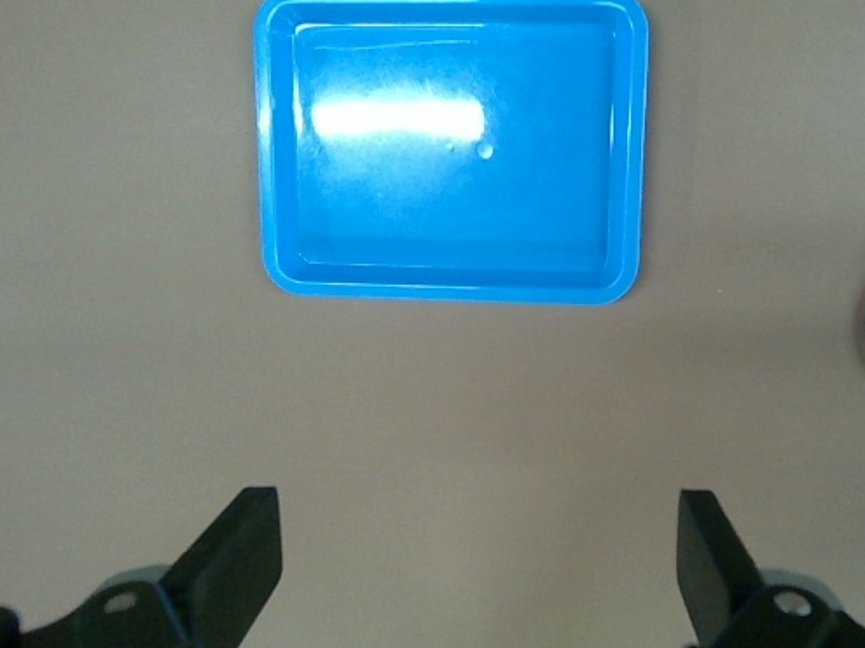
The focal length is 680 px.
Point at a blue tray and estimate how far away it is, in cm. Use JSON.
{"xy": [451, 131], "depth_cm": 60.1}
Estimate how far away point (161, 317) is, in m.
0.65
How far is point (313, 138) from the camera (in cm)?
60.8
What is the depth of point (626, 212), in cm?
58.0
